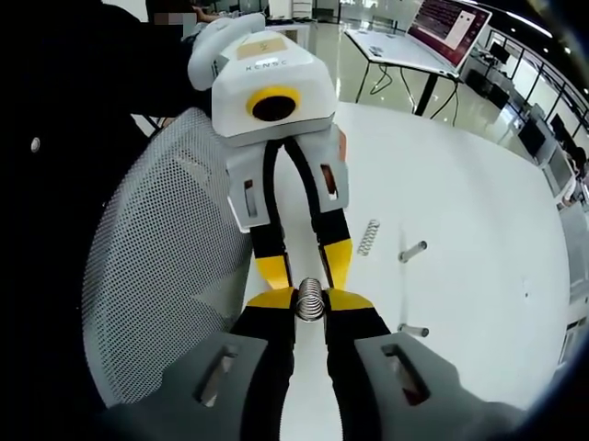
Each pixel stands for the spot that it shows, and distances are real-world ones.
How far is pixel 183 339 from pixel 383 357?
9.59 inches

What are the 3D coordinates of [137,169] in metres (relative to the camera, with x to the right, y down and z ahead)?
(-0.166, -0.042, 0.142)

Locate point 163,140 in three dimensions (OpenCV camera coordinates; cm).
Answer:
(-15.0, -7.7, 16.2)

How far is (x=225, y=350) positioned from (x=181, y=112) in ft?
0.772

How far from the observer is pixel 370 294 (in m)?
0.231

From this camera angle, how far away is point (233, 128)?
0.099m

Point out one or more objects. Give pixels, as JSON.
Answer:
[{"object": "silver coiled-wire spring", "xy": [311, 300]}, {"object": "white mesh-backed chair", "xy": [166, 277]}]

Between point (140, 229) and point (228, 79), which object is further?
point (140, 229)

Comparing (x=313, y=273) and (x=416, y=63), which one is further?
(x=416, y=63)

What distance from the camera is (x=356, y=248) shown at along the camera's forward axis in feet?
0.872

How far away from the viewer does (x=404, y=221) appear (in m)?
0.286

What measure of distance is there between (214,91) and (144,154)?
0.141 meters

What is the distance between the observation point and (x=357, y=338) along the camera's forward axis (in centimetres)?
6.2

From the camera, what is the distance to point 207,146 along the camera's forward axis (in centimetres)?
21.8

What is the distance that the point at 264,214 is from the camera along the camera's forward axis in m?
0.131

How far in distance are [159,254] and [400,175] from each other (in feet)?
1.317

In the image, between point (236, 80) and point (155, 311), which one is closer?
point (236, 80)

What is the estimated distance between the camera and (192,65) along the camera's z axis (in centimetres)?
7.6
